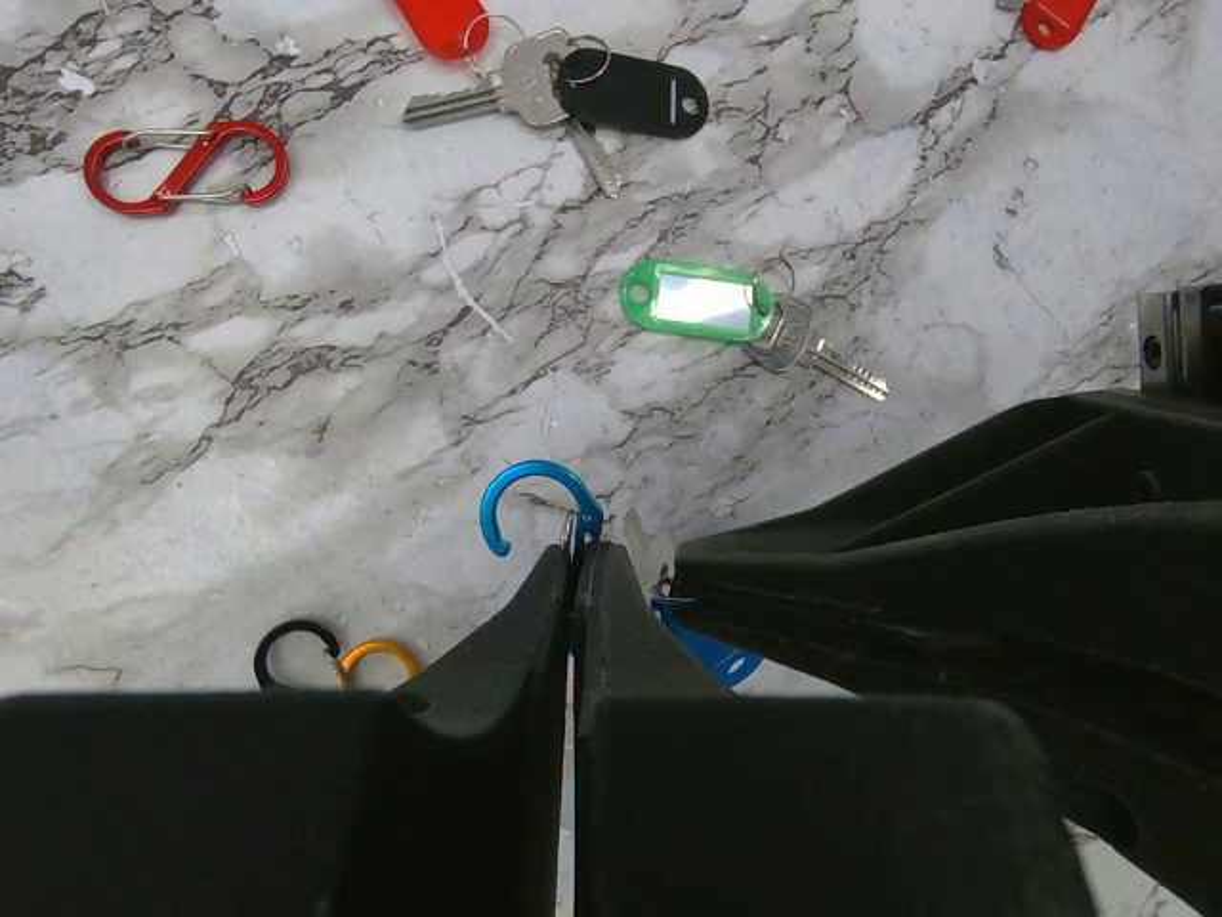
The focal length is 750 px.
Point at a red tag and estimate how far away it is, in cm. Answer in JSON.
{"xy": [443, 39], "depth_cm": 21.4}
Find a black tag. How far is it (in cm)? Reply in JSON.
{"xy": [638, 96], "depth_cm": 22.7}
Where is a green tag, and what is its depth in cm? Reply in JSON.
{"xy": [673, 297], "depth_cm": 23.0}
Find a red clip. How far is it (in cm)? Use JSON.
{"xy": [176, 190], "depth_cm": 19.9}
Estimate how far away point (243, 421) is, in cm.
20.7
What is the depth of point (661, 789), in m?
0.03
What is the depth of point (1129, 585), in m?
0.08
